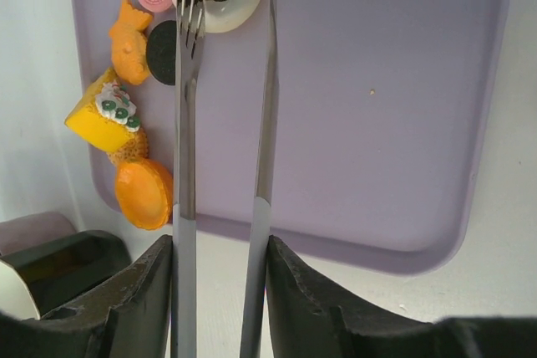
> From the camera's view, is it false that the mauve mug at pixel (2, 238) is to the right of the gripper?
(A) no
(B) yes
B
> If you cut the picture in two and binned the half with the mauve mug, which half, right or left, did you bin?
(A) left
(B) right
A
